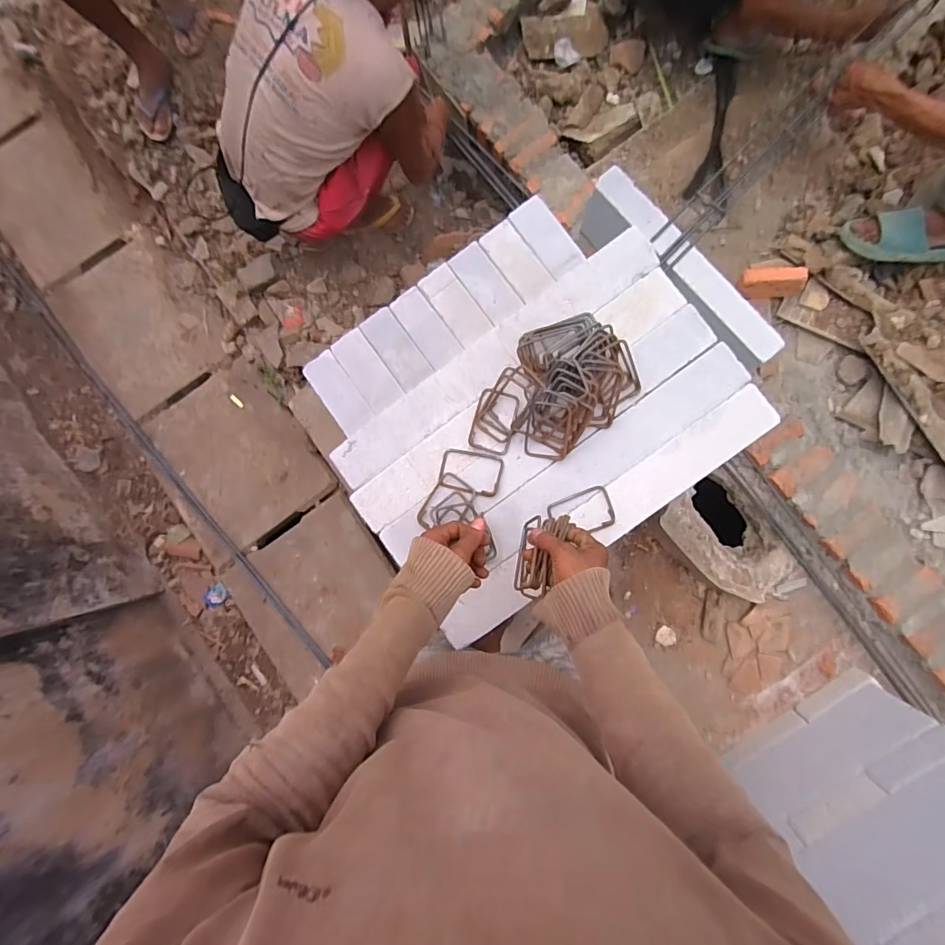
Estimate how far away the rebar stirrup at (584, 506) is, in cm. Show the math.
Opposite edges: (546, 517), (608, 494)
Real span ≈ 10.0 cm
Apparent span = √((608 − 546)² + (517 − 494)²) = 66 px
Focal length ≈ 470 px
Distance = focal length × real span ÷ apparent span = 470 × 10.0 ÷ 66 = 71.2 cm
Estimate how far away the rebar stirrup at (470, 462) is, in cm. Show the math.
Opposite edges: (441, 463), (501, 478)
Real span ≈ 9.6 cm
Apparent span = √((501 − 441)² + (478 − 463)²) = 62 px
Distance = focal length × real span ÷ apparent span = 470 × 9.6 ÷ 62 = 72.8 cm
